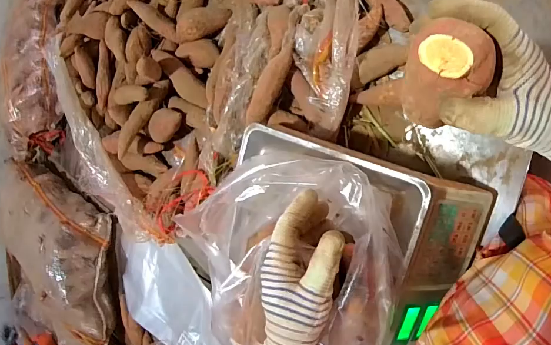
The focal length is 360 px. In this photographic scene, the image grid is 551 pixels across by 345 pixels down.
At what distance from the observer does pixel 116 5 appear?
25.51 inches

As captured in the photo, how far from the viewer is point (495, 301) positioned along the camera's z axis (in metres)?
0.23

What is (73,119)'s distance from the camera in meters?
0.74

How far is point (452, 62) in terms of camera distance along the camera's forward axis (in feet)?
0.58

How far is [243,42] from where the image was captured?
56.2cm

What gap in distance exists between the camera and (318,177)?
0.34 meters

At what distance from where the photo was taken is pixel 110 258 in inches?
34.68

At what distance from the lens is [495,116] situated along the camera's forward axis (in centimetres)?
18.8

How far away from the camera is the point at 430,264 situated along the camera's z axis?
1.320 feet
